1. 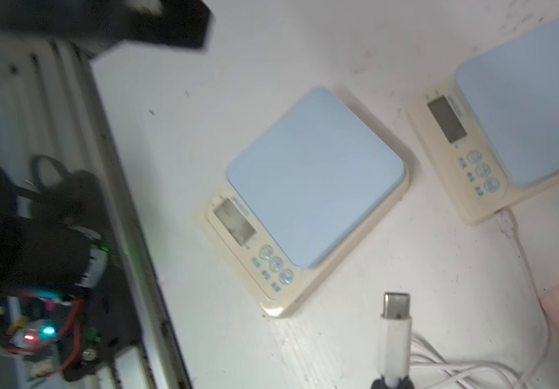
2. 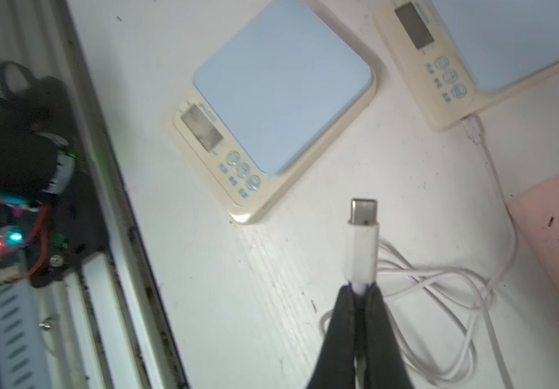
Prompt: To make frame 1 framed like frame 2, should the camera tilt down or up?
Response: Down

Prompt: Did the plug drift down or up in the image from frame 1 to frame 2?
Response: Up

